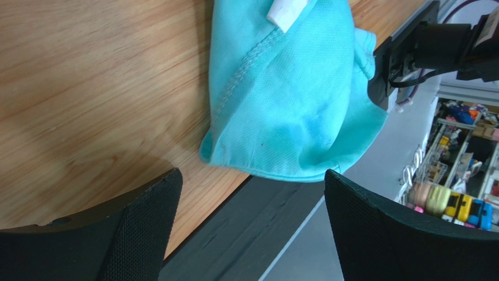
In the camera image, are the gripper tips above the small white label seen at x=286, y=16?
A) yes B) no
B)
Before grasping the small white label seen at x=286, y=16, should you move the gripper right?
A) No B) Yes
B)
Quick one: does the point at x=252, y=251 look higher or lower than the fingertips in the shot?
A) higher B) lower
B)
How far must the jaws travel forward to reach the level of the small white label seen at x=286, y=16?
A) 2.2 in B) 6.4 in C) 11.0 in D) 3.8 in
A)
